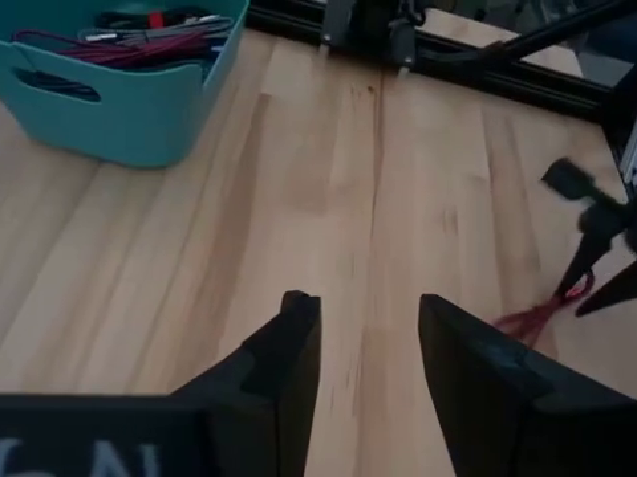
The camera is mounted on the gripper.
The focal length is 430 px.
hand-frame displacement to the teal bin at (112, 121): Left by 18.9 cm; up by 3.1 cm; forward by 25.0 cm.
